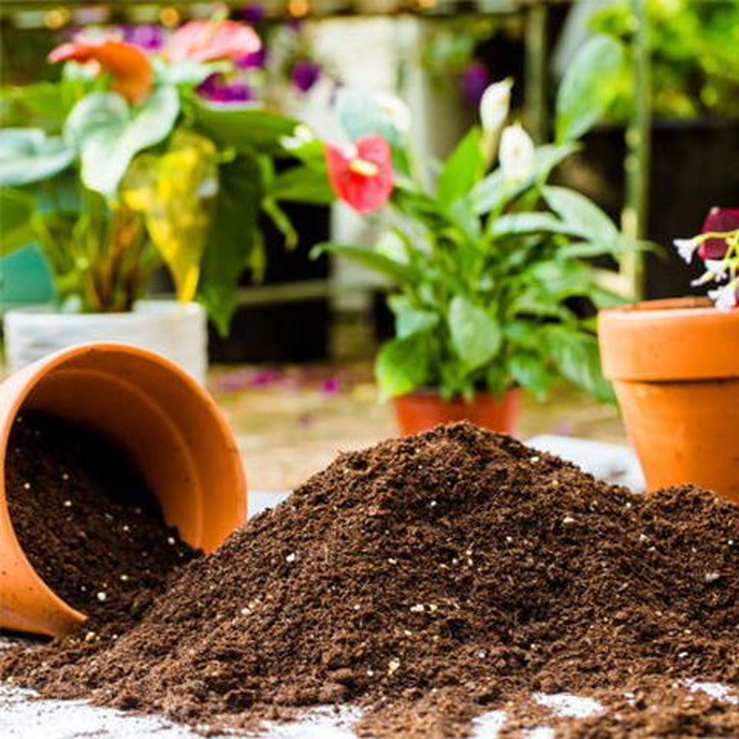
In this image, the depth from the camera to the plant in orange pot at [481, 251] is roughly 1.8 metres.
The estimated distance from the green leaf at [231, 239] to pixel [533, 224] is 0.3 metres.
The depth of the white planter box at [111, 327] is 1.7 metres.
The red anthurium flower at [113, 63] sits 1.7 metres from the camera.
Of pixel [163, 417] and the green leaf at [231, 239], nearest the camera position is pixel [163, 417].
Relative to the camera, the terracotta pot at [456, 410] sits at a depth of 1.8 metres.
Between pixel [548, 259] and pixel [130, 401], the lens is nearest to pixel [130, 401].
